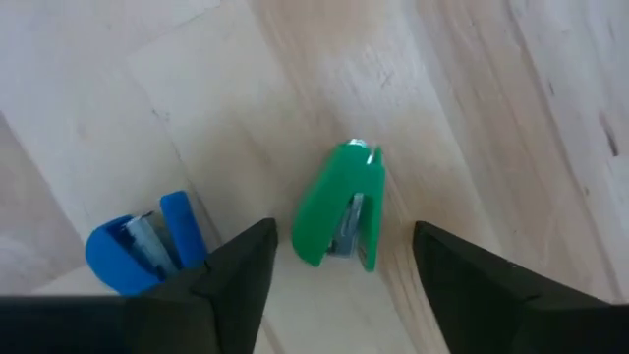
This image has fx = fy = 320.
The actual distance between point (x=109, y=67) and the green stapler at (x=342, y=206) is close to 82 mm.
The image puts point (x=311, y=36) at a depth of 97 mm.
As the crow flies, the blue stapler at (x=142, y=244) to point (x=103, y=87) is 50 mm.
